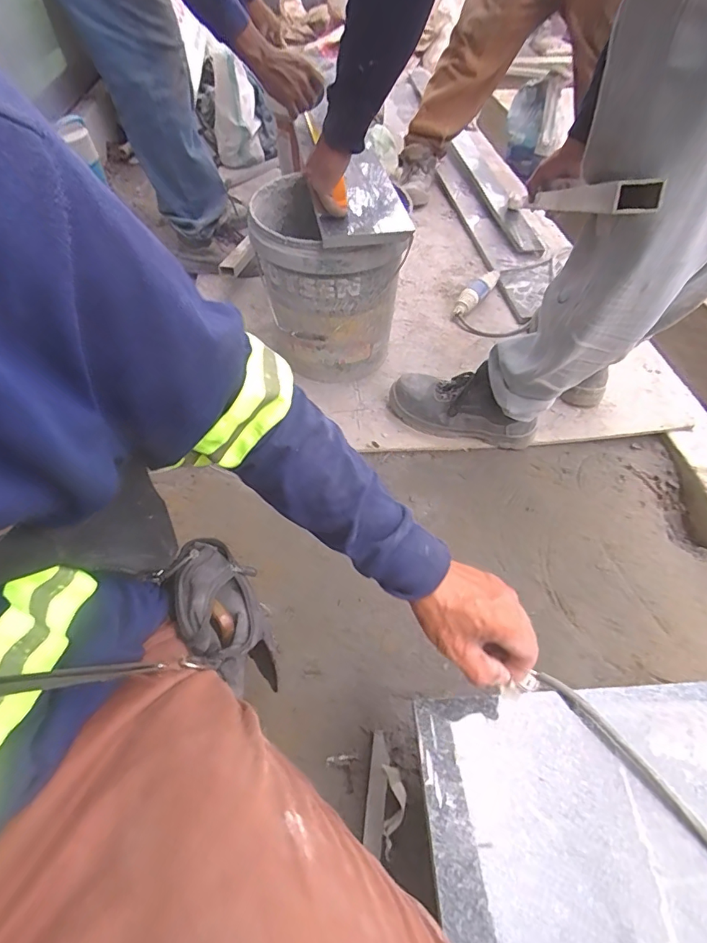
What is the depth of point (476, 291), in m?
1.208
